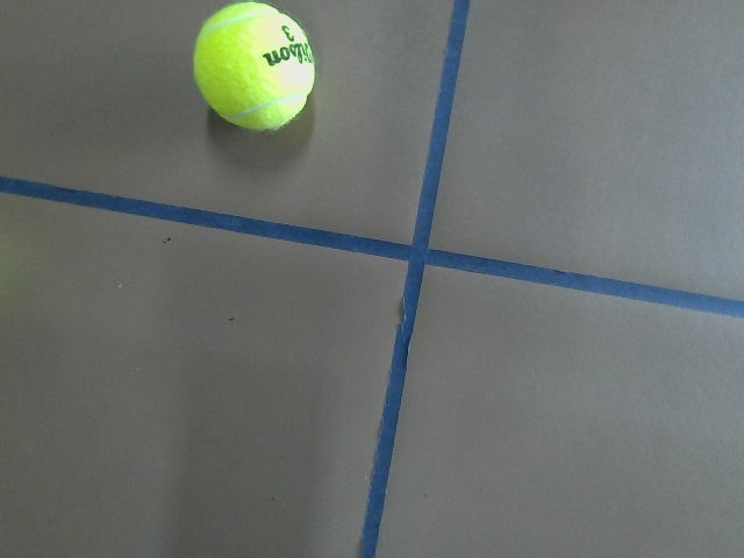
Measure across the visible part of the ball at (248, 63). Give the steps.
Physical span: about 6.5 cm
Edges: (198, 38), (308, 93)
Apparent span = sqrt((308 - 198)^2 + (93 - 38)^2) = 123 px
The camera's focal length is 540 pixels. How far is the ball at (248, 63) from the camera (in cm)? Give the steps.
Depth = focal length * physical span / apparent span = 540 * 6.5 / 123 = 28.5 cm
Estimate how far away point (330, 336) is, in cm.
34.1
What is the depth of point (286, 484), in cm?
33.8
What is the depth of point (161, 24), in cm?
35.0
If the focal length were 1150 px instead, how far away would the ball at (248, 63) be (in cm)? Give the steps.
Depth = focal length * physical span / apparent span = 1150 * 6.5 / 123 = 60.8 cm
